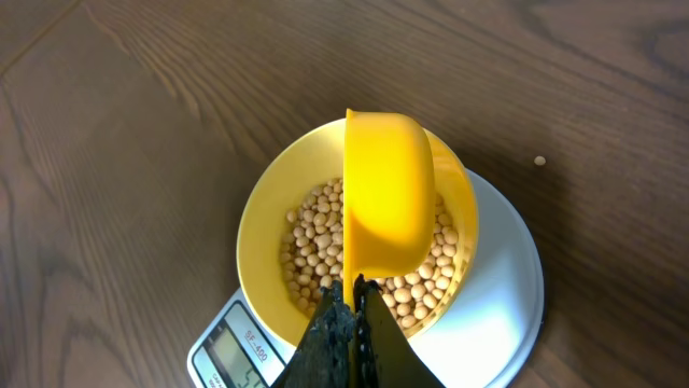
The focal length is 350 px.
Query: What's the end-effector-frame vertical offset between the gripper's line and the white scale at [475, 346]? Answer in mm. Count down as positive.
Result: 63
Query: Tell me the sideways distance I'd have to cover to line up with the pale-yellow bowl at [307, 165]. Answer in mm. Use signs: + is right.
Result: -20
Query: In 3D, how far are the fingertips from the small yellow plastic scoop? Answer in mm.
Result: 36
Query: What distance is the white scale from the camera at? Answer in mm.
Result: 163
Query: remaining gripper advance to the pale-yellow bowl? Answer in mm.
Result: 117
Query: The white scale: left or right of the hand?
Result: right
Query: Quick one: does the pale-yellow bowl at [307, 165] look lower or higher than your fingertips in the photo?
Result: higher
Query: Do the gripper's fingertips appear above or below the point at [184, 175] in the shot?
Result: below
